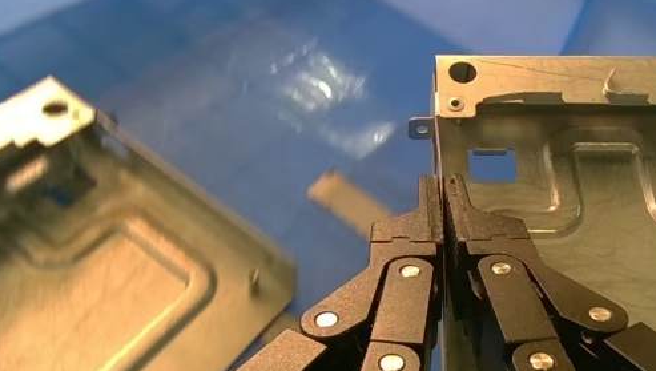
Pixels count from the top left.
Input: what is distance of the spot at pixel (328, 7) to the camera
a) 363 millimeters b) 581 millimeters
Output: a) 363 millimeters
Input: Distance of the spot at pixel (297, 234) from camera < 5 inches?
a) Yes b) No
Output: b) No
